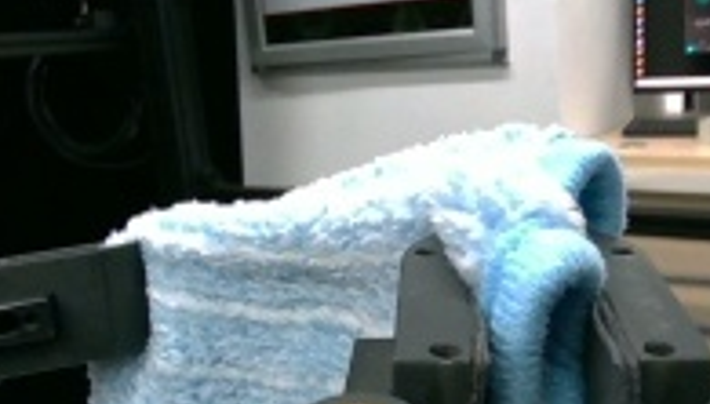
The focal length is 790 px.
Is it the towel at (x=300, y=336) or the surface at (x=376, y=234) that's closer to the camera? Reply in plain English.

Of the towel at (x=300, y=336) and the surface at (x=376, y=234), the camera is closer to the surface at (x=376, y=234).

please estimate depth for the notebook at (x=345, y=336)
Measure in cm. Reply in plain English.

I'd need a view that shows the notebook, and this one doesn't.

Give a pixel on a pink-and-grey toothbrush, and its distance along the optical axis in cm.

I don't see any pink-and-grey toothbrush in this image.

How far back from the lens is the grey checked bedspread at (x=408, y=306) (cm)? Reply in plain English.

I can't find the grey checked bedspread in this picture.

distance from camera to the surface at (x=140, y=282) (cm)? Reply in plain English.

The camera is separated from the surface at (x=140, y=282) by 17.6 centimetres.

